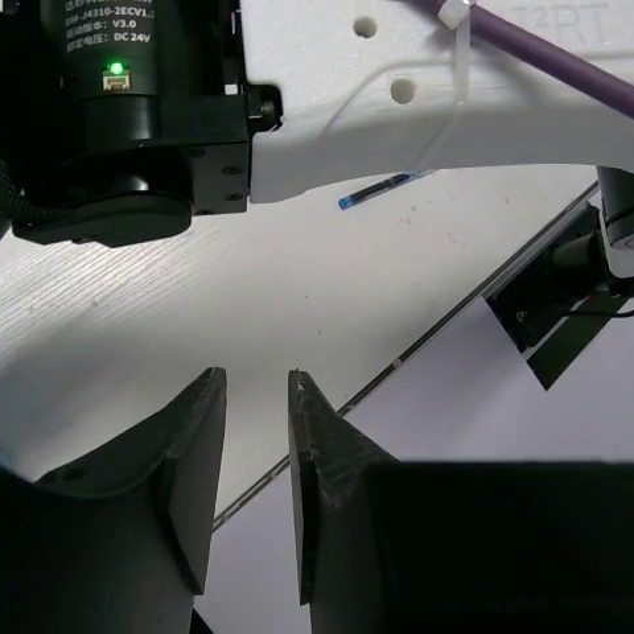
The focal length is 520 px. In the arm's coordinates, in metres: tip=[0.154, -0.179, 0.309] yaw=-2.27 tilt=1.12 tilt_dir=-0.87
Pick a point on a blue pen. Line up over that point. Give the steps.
Blue pen: pixel (365, 197)
Where the gripper would land: (151, 412)
Gap right in the image ≈ 0.197 m
Gap up in the image ≈ 0.215 m
Image right, in the arm's axes = (cos(yaw), sin(yaw)) = (cos(-2.27), sin(-2.27)) = (-0.644, -0.765)
Image up, in the arm's axes = (-sin(yaw), cos(yaw)) = (0.765, -0.644)
Move = gap right × image right + gap up × image up = 0.197 × (-0.644, -0.765) + 0.215 × (0.765, -0.644) = (0.038, -0.289) m
New position = tip + move = (0.154, -0.179) + (0.038, -0.289) = (0.192, -0.468) m
Length of the move = √(0.038² + (-0.289)²) = 0.291 m
Lined up already (within 0.02 m)? 0.291 ≥ 0.02, so no
